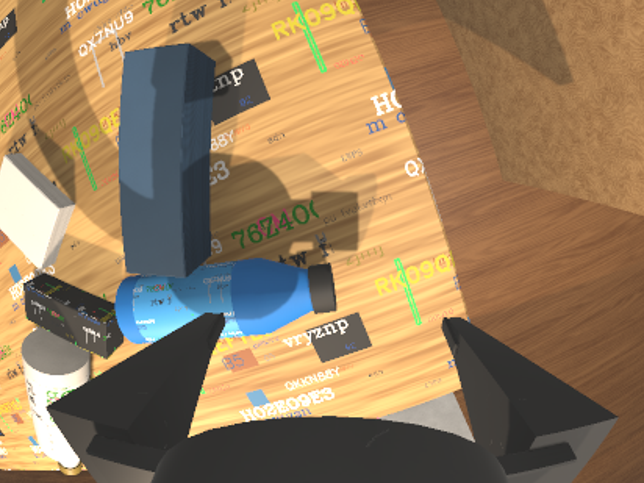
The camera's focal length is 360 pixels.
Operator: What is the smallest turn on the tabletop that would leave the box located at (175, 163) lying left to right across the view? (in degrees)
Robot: 87
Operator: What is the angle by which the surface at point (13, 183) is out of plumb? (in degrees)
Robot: 90
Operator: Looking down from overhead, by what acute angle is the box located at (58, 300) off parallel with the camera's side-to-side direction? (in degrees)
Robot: 17
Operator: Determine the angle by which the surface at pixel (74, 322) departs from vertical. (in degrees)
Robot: 90
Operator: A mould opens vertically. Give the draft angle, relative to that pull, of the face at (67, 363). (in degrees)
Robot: 0
